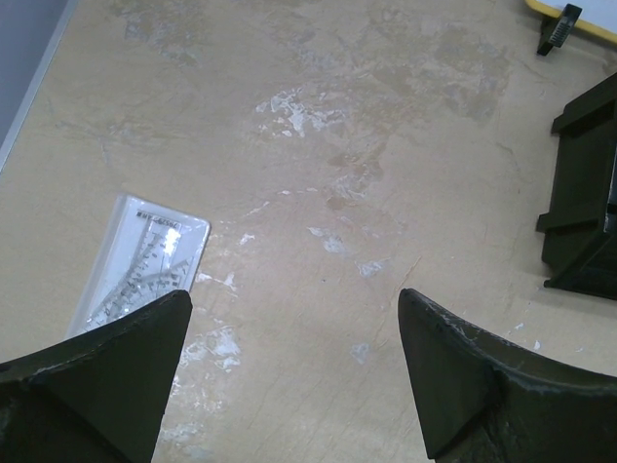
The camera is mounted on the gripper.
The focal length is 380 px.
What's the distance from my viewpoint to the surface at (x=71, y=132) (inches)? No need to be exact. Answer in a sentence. The surface at (x=71, y=132) lies at roughly 13in from the camera.
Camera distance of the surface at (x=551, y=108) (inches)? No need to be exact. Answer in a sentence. The distance between the camera and the surface at (x=551, y=108) comes out to 13in.
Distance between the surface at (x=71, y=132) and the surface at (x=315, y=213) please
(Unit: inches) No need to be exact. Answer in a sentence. The straight-line distance between the surface at (x=71, y=132) and the surface at (x=315, y=213) is 9in.
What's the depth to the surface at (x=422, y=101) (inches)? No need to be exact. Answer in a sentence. The camera sees the surface at (x=422, y=101) at a depth of 13in.
